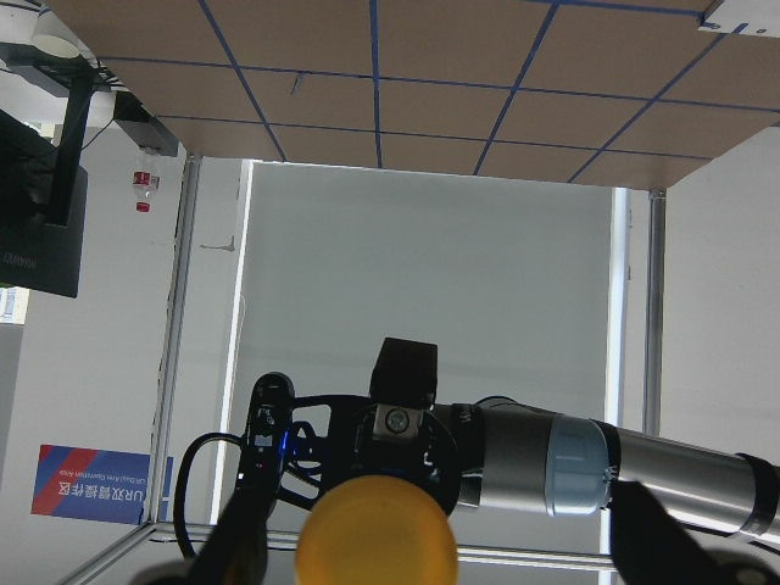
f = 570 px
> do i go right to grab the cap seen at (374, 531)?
No
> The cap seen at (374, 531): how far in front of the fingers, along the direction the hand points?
3.9 in
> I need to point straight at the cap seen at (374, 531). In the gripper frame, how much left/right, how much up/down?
Left: 0.8 in, then down: 2.6 in
